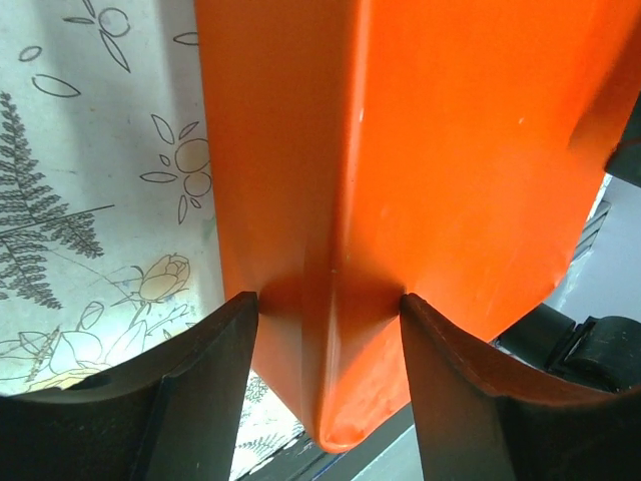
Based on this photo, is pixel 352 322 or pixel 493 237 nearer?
pixel 352 322

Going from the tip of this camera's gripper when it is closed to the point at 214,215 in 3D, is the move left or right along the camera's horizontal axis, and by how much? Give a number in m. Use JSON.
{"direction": "left", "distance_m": 0.040}

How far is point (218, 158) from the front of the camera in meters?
0.133

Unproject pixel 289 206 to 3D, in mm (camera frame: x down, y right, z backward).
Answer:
(-9, -8, -112)

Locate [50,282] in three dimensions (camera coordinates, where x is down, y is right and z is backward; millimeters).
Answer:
(12, -76, -123)

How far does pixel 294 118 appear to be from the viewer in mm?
98

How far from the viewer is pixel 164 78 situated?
0.119 metres

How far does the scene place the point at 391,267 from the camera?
0.409 ft

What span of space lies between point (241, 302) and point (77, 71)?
0.073 meters

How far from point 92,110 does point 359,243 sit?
7.5 cm

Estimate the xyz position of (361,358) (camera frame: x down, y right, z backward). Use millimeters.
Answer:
(38, 13, -137)

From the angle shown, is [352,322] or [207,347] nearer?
[207,347]

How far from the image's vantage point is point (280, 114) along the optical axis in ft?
0.333

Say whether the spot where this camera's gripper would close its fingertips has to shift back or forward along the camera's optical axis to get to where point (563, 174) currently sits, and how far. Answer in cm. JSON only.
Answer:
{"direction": "forward", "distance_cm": 3.0}

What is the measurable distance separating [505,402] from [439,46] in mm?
76

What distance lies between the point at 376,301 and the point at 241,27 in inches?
3.19

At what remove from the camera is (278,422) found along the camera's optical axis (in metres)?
0.247

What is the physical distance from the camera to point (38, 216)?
113mm

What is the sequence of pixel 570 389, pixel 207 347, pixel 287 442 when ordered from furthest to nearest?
pixel 287 442
pixel 207 347
pixel 570 389

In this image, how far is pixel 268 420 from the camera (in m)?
0.240

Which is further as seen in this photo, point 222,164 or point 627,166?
point 627,166

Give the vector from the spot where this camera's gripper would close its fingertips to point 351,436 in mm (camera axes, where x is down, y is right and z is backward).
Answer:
(52, 8, -9)

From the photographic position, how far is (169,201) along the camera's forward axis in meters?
0.137

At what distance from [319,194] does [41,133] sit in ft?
0.226

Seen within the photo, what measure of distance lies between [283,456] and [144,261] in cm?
18.7

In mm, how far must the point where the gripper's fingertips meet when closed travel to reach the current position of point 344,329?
27

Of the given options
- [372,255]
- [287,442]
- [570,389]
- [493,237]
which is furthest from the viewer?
[287,442]
